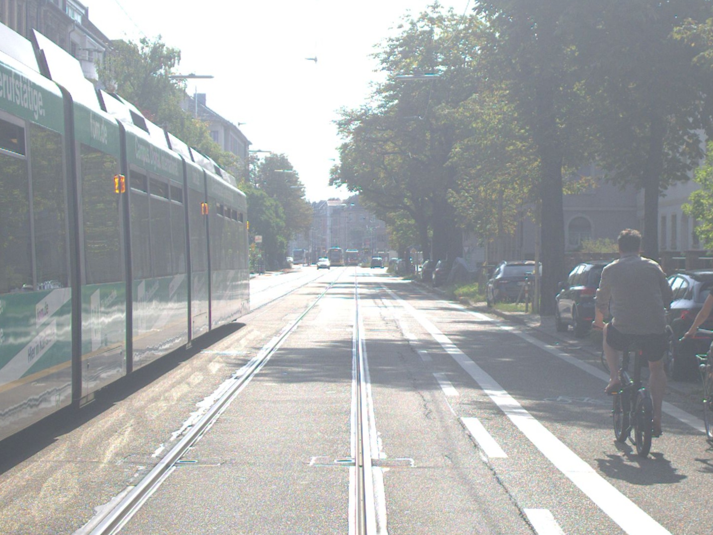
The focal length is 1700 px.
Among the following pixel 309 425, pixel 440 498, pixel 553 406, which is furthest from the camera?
pixel 553 406

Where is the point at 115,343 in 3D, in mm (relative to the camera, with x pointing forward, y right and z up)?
(15893, -2247, -711)

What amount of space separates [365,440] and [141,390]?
18.6ft

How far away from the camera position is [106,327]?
15408 mm

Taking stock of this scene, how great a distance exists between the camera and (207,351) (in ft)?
90.4

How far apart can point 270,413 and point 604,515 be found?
274 inches

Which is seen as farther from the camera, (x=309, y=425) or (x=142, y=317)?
(x=142, y=317)

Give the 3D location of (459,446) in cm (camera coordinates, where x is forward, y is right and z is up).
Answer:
(1421, 86, -149)

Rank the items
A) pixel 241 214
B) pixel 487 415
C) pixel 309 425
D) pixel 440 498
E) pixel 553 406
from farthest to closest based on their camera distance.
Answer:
pixel 241 214
pixel 553 406
pixel 487 415
pixel 309 425
pixel 440 498

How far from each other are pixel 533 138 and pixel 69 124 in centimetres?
2769

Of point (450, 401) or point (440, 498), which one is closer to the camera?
point (440, 498)

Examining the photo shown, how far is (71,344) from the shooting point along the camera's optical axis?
13.6 metres

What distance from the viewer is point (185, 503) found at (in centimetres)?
1073

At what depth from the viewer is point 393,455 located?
530 inches

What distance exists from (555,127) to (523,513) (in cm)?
3069

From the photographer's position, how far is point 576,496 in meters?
11.2

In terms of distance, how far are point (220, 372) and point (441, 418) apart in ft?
20.8

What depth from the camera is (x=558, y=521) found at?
33.2ft

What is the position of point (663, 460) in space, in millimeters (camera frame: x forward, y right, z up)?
(13119, 2368, -1481)

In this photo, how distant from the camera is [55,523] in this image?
10.0m

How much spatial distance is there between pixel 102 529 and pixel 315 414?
7.00 metres

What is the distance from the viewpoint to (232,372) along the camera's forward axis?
74.4 feet

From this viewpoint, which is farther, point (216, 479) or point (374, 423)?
point (374, 423)
